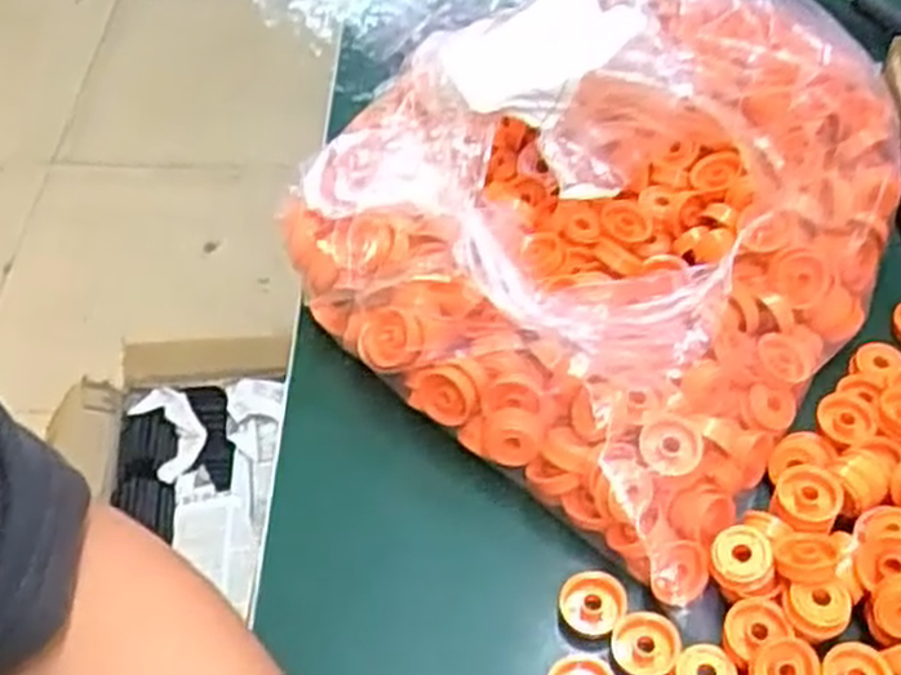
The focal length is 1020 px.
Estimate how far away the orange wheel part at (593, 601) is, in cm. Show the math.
Edges: (557, 605), (627, 605)
True size ≈ 2.8 cm
Size in the image = 627 − 557 = 70 px
Distance = focal length × true size ÷ size in the image = 1020 × 2.8 ÷ 70 = 40.8 cm
